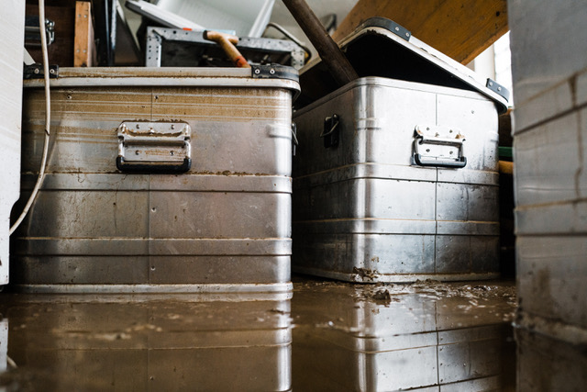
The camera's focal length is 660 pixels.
Input: need width of the ribbed metal box at (159, 182)
Measure in inches. Leave out the unit.
Output: 15.6
Input: between the ribbed metal box at (159, 182) and the box lid at (395, 63) which is further from camera
Output: box lid
